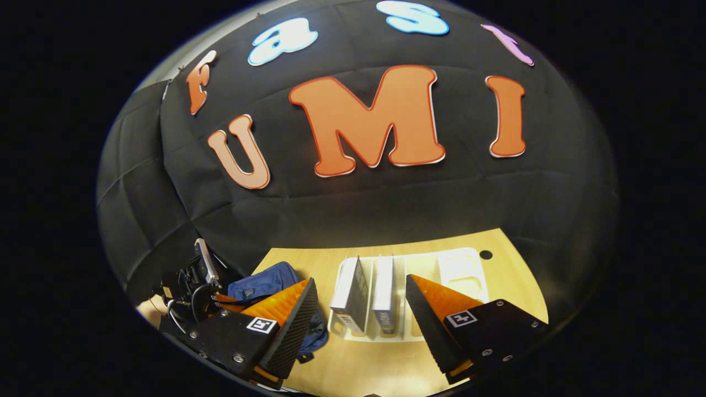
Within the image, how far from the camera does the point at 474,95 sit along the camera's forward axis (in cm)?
36.0

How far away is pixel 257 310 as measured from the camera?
84 millimetres

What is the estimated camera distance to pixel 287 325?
7.4 centimetres

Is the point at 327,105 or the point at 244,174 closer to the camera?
the point at 327,105

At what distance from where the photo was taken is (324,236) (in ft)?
2.175

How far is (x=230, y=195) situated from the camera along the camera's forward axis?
68.2cm

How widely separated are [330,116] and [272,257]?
0.740 m

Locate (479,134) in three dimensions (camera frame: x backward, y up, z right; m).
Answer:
(-0.426, 0.246, 0.400)

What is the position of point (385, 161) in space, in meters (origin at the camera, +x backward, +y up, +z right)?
(-0.491, 0.131, 0.092)

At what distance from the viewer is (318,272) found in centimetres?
65.1

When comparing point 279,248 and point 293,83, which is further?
point 279,248

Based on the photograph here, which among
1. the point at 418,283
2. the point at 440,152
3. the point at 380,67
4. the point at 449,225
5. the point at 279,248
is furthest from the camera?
the point at 279,248

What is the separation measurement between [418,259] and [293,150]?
511 mm

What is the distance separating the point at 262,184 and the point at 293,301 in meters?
0.582

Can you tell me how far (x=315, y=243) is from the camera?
71.0 cm

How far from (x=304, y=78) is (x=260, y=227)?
0.703 metres

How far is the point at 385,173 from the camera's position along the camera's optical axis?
0.509 metres

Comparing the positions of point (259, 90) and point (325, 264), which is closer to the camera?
point (259, 90)

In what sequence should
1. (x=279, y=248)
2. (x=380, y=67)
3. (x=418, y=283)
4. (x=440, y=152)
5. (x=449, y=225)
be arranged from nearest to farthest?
(x=418, y=283) → (x=380, y=67) → (x=440, y=152) → (x=449, y=225) → (x=279, y=248)

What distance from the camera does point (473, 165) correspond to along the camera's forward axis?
0.481 metres

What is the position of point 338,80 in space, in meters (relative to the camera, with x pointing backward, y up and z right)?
(-0.371, 0.368, -0.038)

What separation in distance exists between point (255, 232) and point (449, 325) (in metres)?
0.869

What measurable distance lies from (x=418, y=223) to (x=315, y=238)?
393mm
